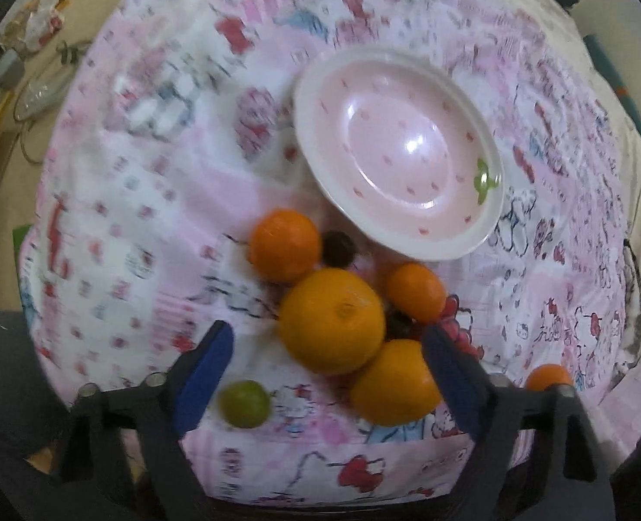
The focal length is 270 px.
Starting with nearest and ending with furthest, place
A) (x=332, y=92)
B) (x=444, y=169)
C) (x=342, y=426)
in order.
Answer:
(x=342, y=426) → (x=332, y=92) → (x=444, y=169)

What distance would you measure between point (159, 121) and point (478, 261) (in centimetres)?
27.2

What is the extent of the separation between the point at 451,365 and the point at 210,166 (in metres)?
0.168

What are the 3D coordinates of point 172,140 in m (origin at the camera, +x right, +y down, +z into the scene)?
(-0.097, -0.078, 0.143)

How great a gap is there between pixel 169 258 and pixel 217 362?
0.081m

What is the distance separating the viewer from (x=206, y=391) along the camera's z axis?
8.1cm

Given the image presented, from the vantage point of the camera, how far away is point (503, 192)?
0.200m

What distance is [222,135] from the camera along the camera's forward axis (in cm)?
15.6

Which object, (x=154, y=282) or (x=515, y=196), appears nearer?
(x=154, y=282)

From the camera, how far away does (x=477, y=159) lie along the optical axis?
0.214 meters

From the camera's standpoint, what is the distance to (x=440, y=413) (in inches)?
6.99

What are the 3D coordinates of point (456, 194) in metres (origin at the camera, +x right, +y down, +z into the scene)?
(0.121, -0.058, 0.211)

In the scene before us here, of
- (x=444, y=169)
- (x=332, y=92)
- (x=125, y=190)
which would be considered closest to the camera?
(x=125, y=190)

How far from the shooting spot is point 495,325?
0.664 ft

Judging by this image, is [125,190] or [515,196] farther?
[515,196]

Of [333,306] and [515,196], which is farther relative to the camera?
[515,196]

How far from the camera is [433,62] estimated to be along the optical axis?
0.689 feet

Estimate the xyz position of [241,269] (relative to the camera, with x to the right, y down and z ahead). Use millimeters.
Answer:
(-48, 6, 158)

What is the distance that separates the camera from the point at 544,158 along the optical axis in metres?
0.251

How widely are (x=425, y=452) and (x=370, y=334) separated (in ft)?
0.452

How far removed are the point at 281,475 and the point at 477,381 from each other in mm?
156

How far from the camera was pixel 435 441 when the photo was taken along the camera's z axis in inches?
6.72

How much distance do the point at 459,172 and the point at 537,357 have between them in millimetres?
230
